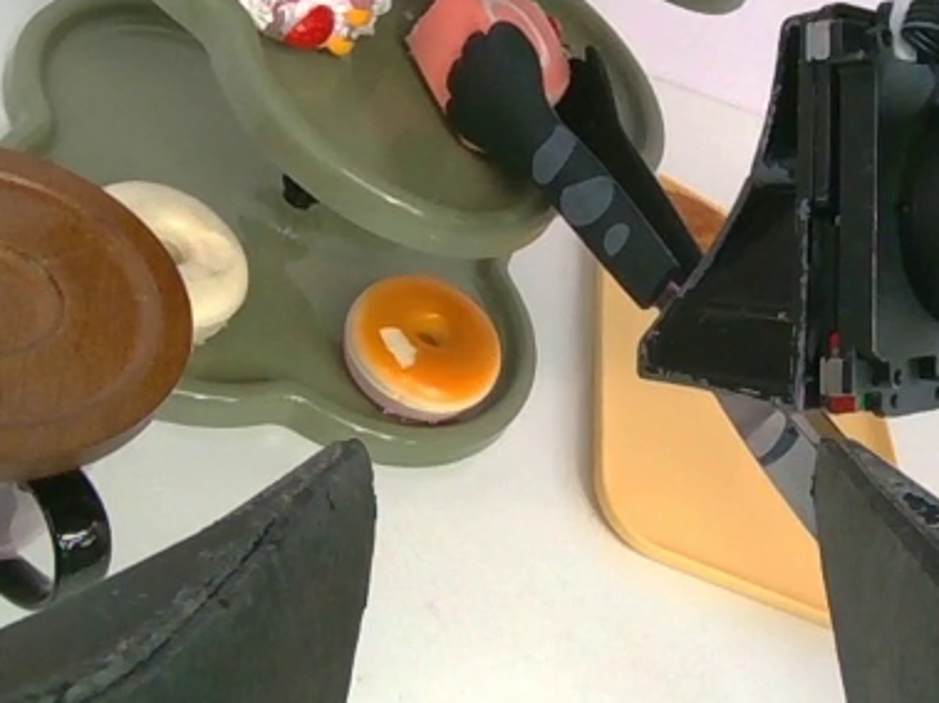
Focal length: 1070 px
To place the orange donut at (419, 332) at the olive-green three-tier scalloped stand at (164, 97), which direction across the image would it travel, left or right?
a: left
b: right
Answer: a
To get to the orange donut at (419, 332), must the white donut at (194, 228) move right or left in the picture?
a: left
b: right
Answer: b
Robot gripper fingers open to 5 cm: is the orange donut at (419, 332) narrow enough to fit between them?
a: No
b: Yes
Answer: a
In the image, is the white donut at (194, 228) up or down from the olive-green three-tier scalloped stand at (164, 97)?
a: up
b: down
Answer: b
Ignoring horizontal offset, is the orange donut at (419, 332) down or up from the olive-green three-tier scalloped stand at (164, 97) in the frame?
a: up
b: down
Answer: b
